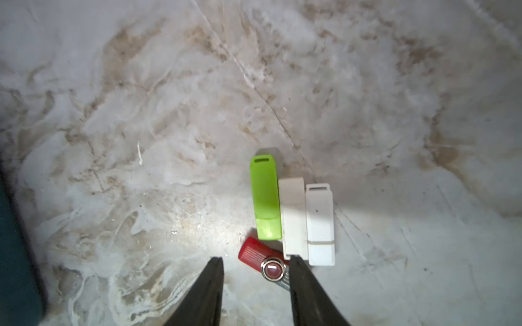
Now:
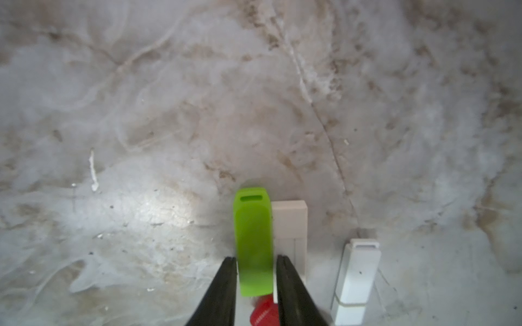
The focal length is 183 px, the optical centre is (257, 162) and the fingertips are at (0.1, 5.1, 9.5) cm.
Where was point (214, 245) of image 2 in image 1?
[209, 197]
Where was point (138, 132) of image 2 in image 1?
[159, 126]
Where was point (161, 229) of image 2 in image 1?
[176, 187]
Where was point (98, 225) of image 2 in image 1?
[143, 186]
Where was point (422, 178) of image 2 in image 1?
[358, 126]
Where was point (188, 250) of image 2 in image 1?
[193, 201]
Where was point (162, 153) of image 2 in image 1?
[172, 136]
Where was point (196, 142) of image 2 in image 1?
[189, 126]
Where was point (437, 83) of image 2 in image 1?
[344, 51]
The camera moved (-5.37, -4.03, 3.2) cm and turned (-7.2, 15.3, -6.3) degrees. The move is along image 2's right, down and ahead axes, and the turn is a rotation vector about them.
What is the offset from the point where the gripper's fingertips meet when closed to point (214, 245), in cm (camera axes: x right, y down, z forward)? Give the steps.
Match in image 1: (209, 197)
Lens distortion: small
Without the rotation = (209, 197) rotated by (7.2, -15.3, 6.3) degrees = (150, 167)
Disparity in y = 167 - 245 = -78 px
Pixels from centre = 167 - 162 = 5 px
Depth = (focal length · move down - pixels from centre · move ahead) / disparity = (183 · (-4.03) - 5 · 3.2) / (-78) = (-737.49 - 16) / (-78) = -753.49 / (-78) = 9.7 cm
Right of the camera ≈ -2.2 cm
Down from the camera ≈ 4.1 cm
Offset = (right, down, depth) - fingertips = (-2.2, 4.1, 9.7) - (0.1, 5.1, 9.5) = (-2.3, -1.0, 0.2) cm
Is that point where the fingertips would close? maybe
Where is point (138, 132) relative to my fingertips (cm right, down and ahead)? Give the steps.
Match in image 1: (159, 126)
Lens distortion: small
Without the rotation = (159, 126) rotated by (7.2, -15.3, 6.3) degrees = (85, 74)
Disparity in y = 74 - 132 = -58 px
Pixels from centre = 74 - 162 = -88 px
Depth = (focal length · move down - pixels from centre · move ahead) / disparity = (183 · (-4.03) - (-88) · 3.2) / (-58) = (-737.49 - (-281.6)) / (-58) = -455.89 / (-58) = 7.9 cm
Right of the camera = (x - centre x) · depth / focal length = (138 - 257) · 7.9 / 183 = -5.1 cm
Down from the camera = (y - centre y) · depth / focal length = (132 - 162) · 7.9 / 183 = -1.3 cm
Offset = (right, down, depth) - fingertips = (-5.1, -1.3, 7.9) - (0.1, 5.1, 9.5) = (-5.2, -6.4, -1.6) cm
Is that point where the fingertips would close? no
